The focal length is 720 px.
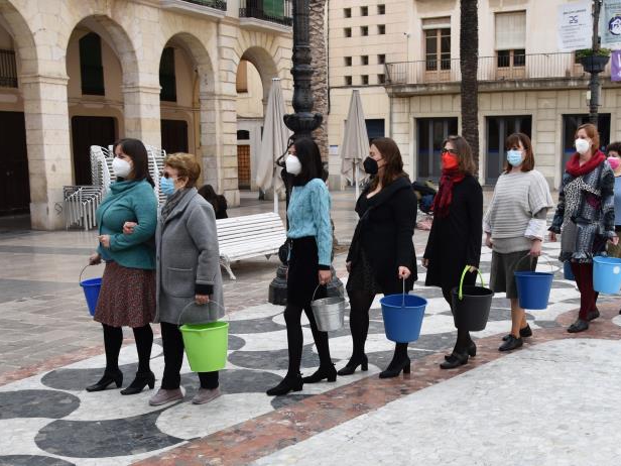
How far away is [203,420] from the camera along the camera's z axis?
4.40 m

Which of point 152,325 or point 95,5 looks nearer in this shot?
point 152,325

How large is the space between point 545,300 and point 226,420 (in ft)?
8.83

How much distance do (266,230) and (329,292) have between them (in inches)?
180

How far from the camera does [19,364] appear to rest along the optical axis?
5719mm

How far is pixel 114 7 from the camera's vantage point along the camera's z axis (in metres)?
16.9

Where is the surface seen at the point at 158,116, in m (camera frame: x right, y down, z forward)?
(-3.90, -2.99, 18.49)

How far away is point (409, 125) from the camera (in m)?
31.5

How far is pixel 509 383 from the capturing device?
4899mm

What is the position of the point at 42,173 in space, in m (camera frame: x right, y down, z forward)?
(-5.85, -1.29, 15.73)

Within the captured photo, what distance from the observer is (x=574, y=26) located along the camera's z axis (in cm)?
2226

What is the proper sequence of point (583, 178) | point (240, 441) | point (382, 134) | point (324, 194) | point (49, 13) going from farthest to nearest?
point (382, 134) > point (49, 13) > point (583, 178) > point (324, 194) > point (240, 441)

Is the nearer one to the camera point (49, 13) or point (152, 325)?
point (152, 325)

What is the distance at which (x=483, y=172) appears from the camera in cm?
3017

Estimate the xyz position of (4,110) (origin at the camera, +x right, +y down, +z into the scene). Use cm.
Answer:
(-779, -312, 1833)

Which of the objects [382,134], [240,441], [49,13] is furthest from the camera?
[382,134]

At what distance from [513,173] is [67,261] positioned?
25.7 ft

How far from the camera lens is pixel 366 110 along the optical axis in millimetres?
32573

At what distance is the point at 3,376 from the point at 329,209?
9.17 ft

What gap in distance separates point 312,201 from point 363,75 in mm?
29113

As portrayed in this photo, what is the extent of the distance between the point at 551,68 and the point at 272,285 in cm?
2404

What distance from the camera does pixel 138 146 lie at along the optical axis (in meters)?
4.71
